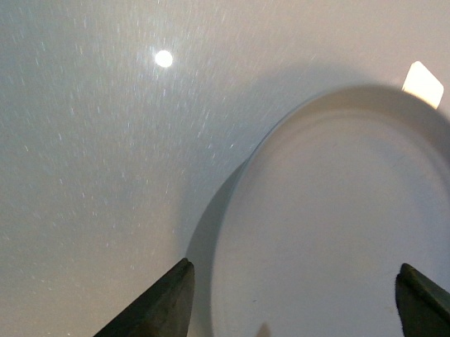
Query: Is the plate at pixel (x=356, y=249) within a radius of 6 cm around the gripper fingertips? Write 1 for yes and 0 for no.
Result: 0
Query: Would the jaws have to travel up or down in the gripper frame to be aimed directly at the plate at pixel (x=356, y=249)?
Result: down
